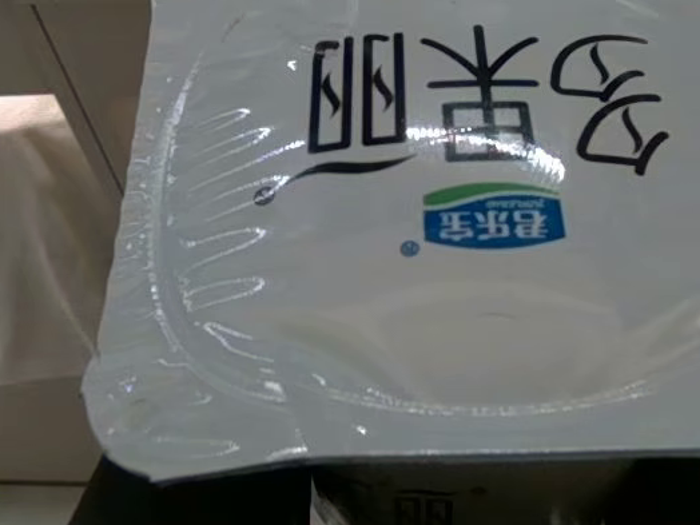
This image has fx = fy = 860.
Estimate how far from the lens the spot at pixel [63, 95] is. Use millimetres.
The depth is 586 millimetres.
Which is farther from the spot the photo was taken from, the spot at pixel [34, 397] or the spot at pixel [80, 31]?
The spot at pixel [34, 397], by depth.
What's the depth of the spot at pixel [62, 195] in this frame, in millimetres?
It's about 840 millimetres away.
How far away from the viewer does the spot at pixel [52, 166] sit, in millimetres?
826 millimetres or so.
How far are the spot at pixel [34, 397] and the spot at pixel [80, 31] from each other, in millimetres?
Approximately 594 millimetres.
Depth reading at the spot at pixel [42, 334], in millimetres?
910 millimetres.
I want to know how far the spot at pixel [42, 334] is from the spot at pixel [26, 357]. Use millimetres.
Just about 35 millimetres.
